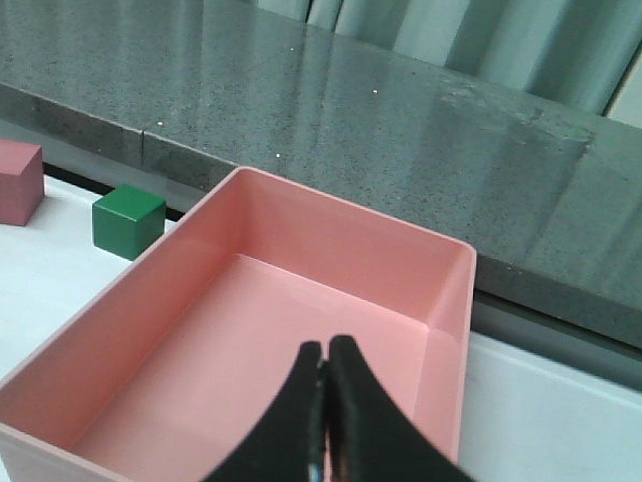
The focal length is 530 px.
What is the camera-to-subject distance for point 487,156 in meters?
0.713

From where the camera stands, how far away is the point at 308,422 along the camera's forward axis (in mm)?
80

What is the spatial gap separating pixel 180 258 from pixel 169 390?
103 millimetres

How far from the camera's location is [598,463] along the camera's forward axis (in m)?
0.456

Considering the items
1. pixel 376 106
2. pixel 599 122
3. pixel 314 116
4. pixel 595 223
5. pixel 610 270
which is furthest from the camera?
pixel 599 122

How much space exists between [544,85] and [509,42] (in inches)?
4.19

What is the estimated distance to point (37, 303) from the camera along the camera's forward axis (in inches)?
18.05

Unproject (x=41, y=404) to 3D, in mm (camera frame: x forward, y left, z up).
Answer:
(309, 160, -93)

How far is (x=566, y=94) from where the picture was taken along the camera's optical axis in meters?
1.044

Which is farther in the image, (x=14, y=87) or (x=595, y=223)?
(x=595, y=223)

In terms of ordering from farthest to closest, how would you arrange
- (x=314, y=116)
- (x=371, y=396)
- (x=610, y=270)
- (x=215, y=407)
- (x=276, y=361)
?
(x=314, y=116), (x=610, y=270), (x=276, y=361), (x=215, y=407), (x=371, y=396)

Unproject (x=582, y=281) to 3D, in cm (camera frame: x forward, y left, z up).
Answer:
(50.3, -24.6, -3.7)

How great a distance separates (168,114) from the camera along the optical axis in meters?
0.586

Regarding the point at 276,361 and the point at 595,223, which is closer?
the point at 276,361

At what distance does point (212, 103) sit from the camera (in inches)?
25.17

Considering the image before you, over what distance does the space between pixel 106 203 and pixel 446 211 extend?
0.338 m

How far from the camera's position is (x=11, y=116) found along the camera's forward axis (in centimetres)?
57.5

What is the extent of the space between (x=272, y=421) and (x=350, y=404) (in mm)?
13

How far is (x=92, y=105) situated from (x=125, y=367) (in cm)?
30.1

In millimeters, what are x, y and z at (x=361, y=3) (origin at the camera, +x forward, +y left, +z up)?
(1044, -79, 465)

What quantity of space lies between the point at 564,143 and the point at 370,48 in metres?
0.418

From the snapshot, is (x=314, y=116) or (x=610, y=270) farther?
(x=314, y=116)

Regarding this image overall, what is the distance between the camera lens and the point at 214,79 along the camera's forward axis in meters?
0.704
